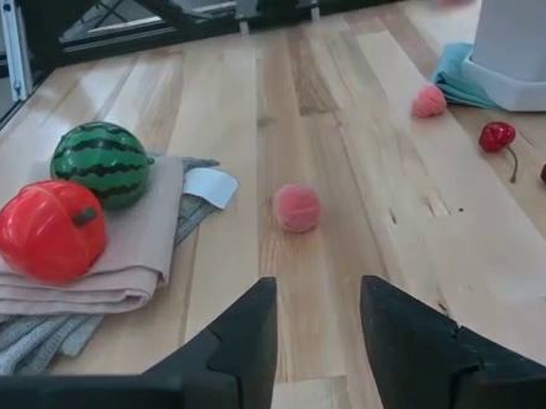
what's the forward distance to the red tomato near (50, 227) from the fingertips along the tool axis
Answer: 0.103 m from the fingertips.
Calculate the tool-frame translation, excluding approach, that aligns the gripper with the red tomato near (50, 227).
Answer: The gripper should go 0.136 m to the left and 0.021 m down.
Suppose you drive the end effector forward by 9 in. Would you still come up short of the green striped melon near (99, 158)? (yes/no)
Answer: No.
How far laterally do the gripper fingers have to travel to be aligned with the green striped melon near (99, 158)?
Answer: Maybe 0.126 m to the left.
